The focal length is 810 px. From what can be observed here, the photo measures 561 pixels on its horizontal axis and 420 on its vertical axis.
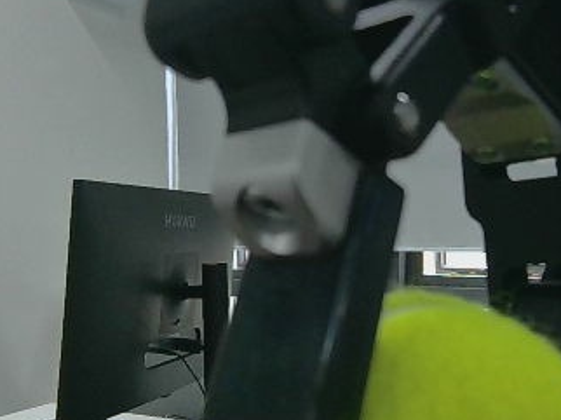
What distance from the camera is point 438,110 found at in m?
0.119

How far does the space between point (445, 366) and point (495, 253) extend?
0.081 metres

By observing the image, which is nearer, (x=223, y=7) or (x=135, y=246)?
(x=223, y=7)

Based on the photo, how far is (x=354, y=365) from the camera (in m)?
0.103

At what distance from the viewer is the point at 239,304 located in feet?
0.365

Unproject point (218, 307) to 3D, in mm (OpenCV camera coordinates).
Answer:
(-93, 148, 1228)

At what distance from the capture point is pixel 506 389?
0.351 ft

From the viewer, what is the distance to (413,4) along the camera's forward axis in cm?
12.8

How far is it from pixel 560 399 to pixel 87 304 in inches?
38.38

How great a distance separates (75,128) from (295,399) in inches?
103.05

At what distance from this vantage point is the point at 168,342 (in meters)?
1.239

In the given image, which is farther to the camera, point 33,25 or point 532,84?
point 33,25

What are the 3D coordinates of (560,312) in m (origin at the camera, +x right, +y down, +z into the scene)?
(0.062, 0.023, 0.175)

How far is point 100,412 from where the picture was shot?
1.077 meters

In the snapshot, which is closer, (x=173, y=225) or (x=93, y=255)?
(x=93, y=255)

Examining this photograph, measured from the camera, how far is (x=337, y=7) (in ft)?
0.339

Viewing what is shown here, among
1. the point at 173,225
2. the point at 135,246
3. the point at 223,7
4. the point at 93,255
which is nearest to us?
the point at 223,7

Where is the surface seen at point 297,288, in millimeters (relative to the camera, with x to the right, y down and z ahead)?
(2, 10, 107)

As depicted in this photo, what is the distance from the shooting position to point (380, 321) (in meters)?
0.111

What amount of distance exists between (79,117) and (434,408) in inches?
103.89

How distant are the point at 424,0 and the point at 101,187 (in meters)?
0.966

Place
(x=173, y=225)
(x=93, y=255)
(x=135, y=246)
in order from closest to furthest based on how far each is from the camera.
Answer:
(x=93, y=255)
(x=135, y=246)
(x=173, y=225)

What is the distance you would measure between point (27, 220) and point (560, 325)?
2.397 m
